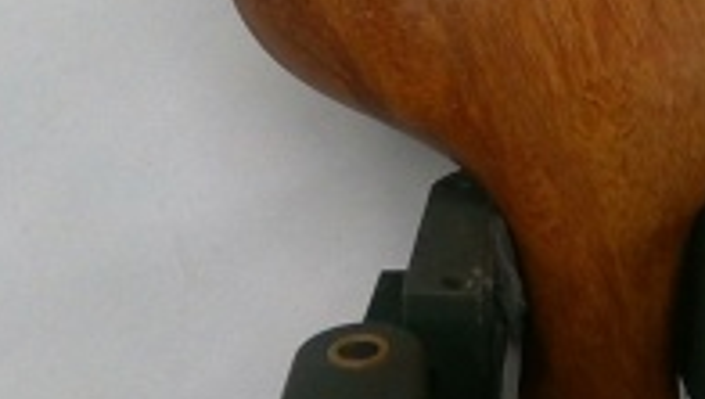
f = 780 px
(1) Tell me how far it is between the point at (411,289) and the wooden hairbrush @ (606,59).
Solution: 2.7 cm
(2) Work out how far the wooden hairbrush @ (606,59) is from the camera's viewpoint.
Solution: 6.8 cm
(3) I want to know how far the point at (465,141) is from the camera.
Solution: 7.5 cm
